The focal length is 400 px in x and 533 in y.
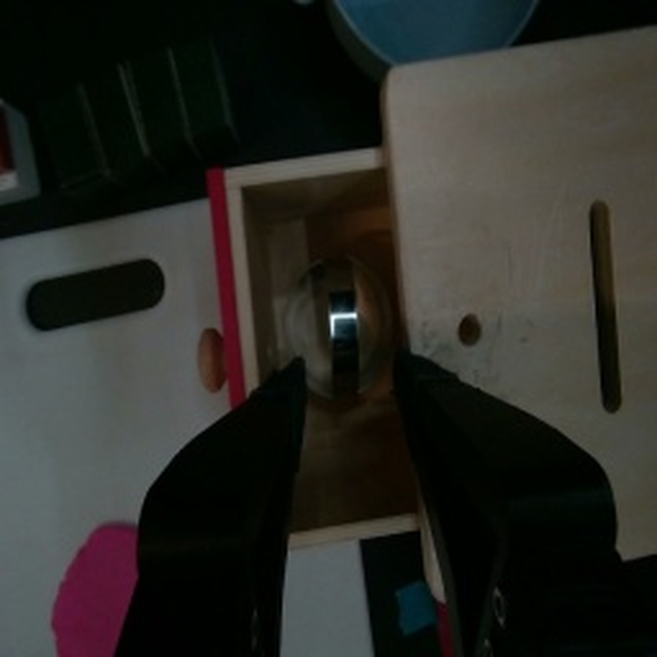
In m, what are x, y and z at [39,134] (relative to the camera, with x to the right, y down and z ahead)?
(-0.170, -0.087, 0.236)

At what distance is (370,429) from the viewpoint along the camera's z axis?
238 mm

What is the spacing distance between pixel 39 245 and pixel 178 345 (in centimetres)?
9.4

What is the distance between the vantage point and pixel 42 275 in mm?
238

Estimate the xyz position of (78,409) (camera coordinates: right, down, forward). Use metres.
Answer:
(-0.149, 0.036, 0.240)

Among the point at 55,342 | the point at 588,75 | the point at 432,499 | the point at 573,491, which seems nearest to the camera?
the point at 573,491

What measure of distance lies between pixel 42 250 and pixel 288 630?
229 mm

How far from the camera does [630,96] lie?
148 millimetres

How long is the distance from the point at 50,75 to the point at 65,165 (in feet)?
0.234

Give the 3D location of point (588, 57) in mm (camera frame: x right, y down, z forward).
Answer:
(97, -75, 147)

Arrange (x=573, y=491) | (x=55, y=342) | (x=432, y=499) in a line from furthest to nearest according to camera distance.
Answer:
(x=55, y=342)
(x=432, y=499)
(x=573, y=491)

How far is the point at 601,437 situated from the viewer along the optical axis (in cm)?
14.8

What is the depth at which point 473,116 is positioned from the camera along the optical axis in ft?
0.474

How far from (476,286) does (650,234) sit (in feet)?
0.227

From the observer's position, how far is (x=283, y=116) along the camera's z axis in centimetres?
24.7

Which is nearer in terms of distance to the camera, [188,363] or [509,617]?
[509,617]

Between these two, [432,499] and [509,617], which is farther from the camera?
[432,499]

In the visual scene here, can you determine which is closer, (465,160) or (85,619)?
(465,160)

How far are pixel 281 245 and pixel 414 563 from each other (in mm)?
171

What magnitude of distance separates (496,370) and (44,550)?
0.264 metres

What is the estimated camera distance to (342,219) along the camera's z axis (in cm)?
23.8

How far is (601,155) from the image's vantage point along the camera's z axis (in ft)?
0.483

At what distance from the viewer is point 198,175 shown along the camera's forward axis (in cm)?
24.3
